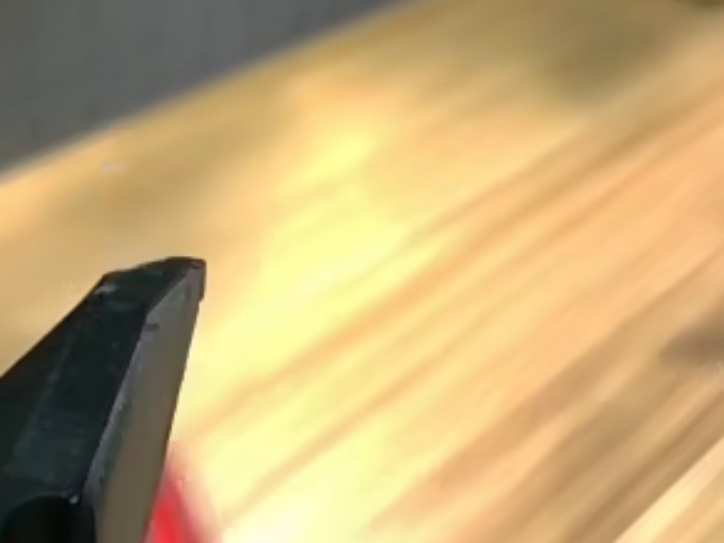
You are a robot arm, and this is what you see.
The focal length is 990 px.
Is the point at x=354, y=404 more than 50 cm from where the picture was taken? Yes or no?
no
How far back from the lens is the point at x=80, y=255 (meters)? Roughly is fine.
0.37
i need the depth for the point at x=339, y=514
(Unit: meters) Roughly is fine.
0.32
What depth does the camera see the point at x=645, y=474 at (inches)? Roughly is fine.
14
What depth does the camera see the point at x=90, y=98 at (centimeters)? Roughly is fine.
35
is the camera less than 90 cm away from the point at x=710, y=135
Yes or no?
yes
